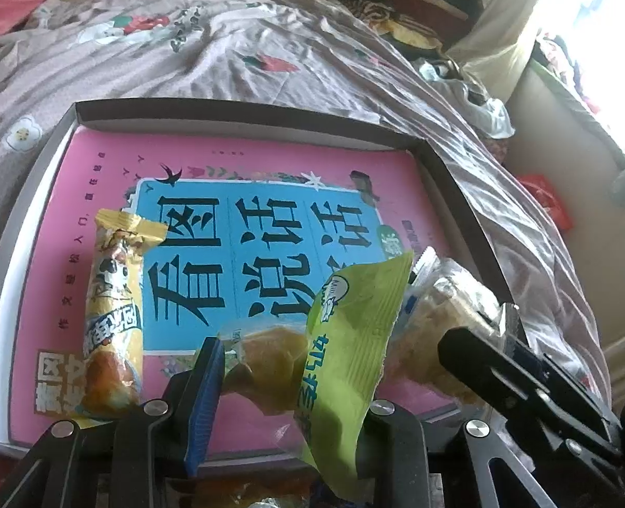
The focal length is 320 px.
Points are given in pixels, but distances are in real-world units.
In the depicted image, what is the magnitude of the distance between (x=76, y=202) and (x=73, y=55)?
0.844 ft

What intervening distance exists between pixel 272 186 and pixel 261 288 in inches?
3.13

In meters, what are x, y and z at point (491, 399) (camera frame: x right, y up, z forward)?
(0.072, -0.055, 0.102)

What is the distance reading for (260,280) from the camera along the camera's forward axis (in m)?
0.171

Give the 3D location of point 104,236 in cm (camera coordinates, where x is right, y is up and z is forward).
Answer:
(-9.7, 0.9, 12.8)

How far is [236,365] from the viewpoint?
11.0 cm

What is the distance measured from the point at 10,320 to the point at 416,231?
268 mm

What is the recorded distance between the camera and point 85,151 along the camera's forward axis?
0.567 ft

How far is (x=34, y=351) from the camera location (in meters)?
0.104

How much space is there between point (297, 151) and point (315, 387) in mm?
201

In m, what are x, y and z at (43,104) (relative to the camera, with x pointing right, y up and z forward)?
(-0.214, 0.128, 0.170)

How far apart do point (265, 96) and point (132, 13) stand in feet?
1.133

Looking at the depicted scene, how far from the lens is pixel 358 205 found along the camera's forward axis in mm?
233

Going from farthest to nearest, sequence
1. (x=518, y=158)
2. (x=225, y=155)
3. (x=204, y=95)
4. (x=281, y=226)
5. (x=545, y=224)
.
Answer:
(x=518, y=158)
(x=545, y=224)
(x=204, y=95)
(x=225, y=155)
(x=281, y=226)

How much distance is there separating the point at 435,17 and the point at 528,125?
718 millimetres

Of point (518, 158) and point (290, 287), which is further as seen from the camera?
point (518, 158)

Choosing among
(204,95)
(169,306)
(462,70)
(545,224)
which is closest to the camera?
(169,306)

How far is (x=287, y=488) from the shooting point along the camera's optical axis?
4.14 inches

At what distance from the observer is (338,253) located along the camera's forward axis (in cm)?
20.0

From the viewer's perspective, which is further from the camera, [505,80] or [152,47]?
[505,80]

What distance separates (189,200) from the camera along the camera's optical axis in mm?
187

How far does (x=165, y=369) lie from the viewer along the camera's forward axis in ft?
0.421
